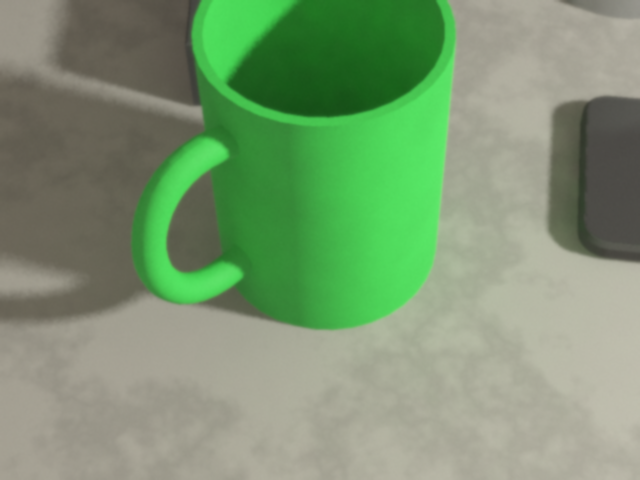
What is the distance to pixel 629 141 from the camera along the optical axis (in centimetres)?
43.6

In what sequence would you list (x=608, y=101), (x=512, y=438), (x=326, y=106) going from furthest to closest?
1. (x=608, y=101)
2. (x=326, y=106)
3. (x=512, y=438)

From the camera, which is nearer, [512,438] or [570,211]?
[512,438]

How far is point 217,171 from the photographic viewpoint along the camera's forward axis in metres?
0.365

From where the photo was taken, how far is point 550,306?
0.403 m

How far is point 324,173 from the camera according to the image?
33.6 cm

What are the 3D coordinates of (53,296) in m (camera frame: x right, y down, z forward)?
(-0.090, 0.019, 0.410)

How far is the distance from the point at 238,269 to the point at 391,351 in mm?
57

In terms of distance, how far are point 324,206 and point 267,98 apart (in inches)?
2.82

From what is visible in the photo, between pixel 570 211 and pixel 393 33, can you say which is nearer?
pixel 393 33

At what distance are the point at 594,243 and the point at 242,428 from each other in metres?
0.134

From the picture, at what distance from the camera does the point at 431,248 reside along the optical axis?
0.402 meters

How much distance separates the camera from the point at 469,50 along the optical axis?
47.7 centimetres

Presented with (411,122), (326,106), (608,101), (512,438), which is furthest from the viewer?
(608,101)

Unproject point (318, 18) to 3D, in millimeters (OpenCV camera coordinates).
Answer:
(0, -70, 385)

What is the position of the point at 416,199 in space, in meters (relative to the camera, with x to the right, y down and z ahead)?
(0.029, -0.012, 0.363)

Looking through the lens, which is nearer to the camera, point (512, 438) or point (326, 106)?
point (512, 438)

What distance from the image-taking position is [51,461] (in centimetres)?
37.3

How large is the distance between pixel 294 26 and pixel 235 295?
0.092m

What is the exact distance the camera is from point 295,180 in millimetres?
340

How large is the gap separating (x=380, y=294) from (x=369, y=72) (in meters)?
0.073

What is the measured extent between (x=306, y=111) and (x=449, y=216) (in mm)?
62

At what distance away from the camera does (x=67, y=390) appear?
388 mm
